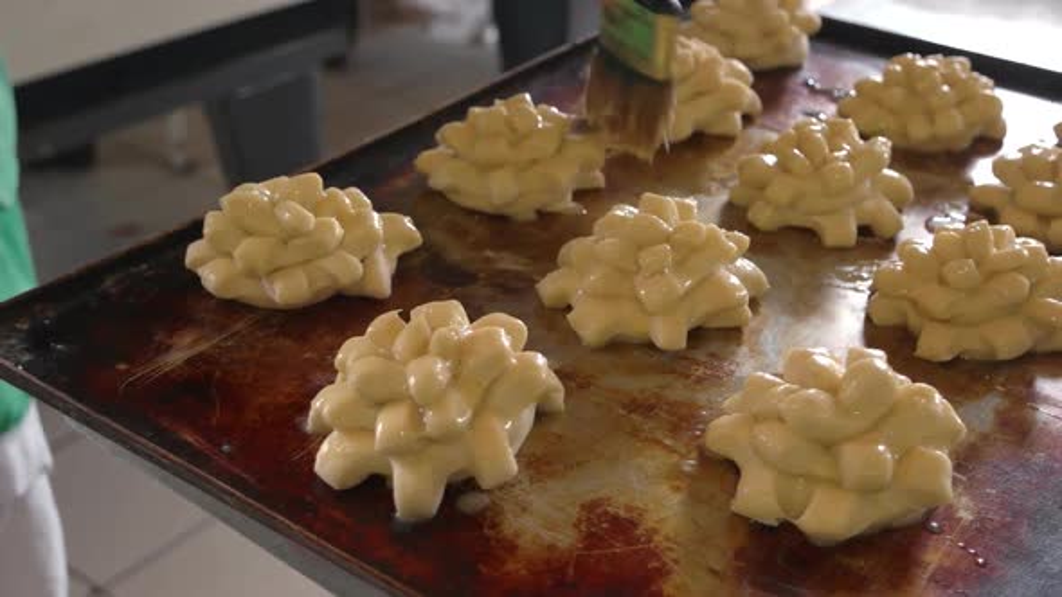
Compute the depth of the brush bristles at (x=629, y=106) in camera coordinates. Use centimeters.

92.7cm

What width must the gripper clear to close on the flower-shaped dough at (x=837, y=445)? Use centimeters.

10.5cm

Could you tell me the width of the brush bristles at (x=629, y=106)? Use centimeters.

4.4cm

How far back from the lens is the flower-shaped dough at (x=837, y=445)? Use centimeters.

75.8cm

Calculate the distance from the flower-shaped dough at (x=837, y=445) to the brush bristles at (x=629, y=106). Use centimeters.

24.9cm

